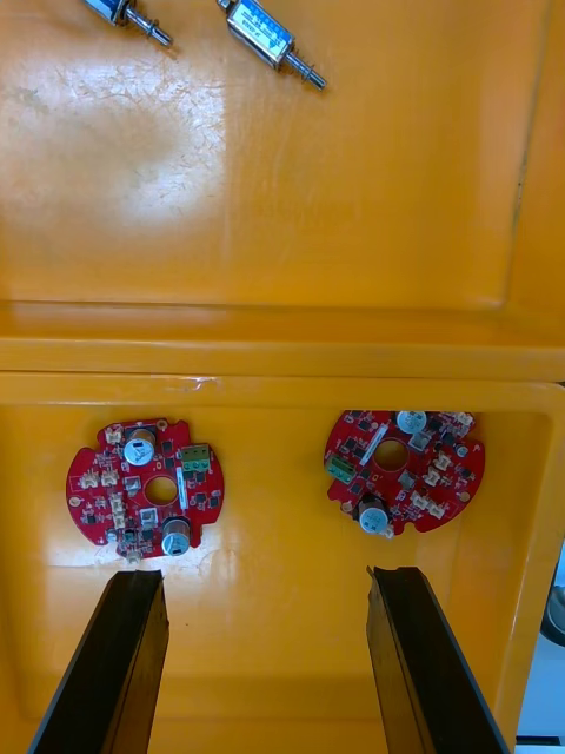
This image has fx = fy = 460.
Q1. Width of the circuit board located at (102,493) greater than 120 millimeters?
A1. No.

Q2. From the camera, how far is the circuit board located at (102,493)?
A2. 27.0 centimeters.

